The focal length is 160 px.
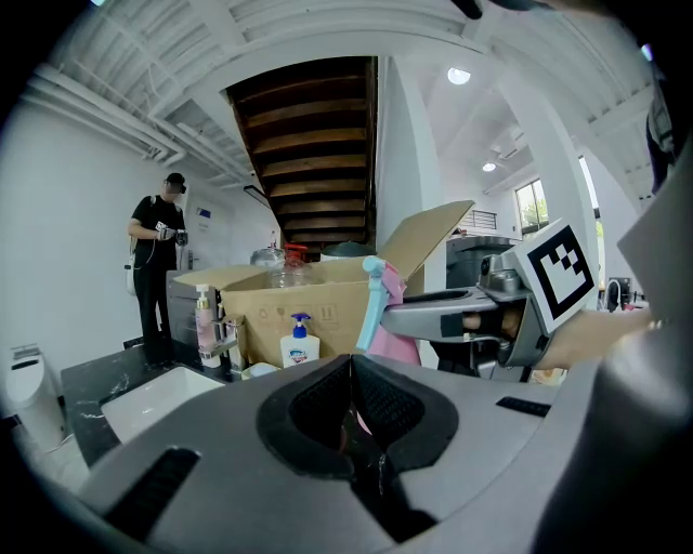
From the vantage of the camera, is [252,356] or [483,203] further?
[483,203]

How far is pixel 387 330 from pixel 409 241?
16.70 inches

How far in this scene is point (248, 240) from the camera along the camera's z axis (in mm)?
3141

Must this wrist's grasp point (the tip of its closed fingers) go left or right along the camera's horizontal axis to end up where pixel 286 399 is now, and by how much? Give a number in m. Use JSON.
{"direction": "left", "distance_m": 0.032}

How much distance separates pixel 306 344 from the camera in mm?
347

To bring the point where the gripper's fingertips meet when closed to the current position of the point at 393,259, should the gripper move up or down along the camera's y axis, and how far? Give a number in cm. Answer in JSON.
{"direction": "up", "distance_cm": 11.1}

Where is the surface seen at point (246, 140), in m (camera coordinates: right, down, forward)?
(-1.004, -1.350, 1.183)

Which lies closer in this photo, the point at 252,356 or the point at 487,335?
the point at 487,335

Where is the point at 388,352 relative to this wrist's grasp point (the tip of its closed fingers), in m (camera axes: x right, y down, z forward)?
(0.030, 0.018, 0.034)

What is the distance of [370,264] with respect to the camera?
141 mm

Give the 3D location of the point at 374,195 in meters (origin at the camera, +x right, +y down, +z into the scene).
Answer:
(0.401, -1.245, 2.344)

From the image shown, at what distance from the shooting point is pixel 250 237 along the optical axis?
10.436 feet

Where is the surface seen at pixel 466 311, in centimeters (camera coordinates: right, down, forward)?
(8.7, 2.6, 10.4)

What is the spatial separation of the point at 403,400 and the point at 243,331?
1.620 feet

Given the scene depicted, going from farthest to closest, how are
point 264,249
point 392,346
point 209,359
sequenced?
point 264,249, point 209,359, point 392,346

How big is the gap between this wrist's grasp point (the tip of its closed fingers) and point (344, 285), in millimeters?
256

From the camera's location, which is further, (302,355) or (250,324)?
(250,324)

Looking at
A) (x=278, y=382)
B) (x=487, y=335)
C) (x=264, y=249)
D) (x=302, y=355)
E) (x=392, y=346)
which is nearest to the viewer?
(x=278, y=382)

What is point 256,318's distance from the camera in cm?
41.7

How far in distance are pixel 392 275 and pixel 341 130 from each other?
1768 millimetres

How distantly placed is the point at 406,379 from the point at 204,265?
10.206 ft

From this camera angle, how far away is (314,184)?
1753 mm

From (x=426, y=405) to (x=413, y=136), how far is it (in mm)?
937

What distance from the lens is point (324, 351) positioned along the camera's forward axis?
39.9cm

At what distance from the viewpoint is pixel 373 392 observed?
0.081 m

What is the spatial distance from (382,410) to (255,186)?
3291 mm

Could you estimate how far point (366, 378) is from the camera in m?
0.089
